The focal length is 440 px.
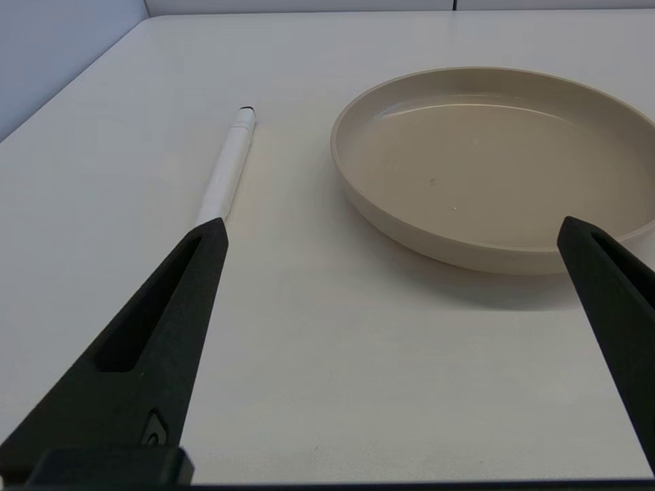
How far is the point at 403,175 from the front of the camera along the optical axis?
0.290m

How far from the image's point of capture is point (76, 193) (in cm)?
31.3

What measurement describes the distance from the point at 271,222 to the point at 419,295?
0.104 meters

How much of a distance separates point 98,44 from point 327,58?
25.4 cm

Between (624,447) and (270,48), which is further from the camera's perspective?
(270,48)

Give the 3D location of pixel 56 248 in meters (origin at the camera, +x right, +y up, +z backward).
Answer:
(-0.159, -0.002, -0.272)

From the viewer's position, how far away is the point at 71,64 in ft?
1.523

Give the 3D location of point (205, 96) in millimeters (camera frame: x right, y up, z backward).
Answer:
(-110, 136, -414)

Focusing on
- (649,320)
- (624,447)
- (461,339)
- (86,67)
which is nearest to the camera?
(649,320)

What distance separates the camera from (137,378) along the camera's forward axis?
73mm

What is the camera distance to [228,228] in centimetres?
27.4

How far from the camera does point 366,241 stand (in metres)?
0.255

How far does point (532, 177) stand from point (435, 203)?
0.234 ft

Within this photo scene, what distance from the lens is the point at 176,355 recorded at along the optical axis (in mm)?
86

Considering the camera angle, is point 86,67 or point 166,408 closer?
point 166,408

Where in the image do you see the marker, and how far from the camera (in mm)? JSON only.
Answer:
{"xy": [226, 168], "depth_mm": 308}

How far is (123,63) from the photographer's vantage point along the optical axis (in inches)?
19.29

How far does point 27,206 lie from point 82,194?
3.3 cm
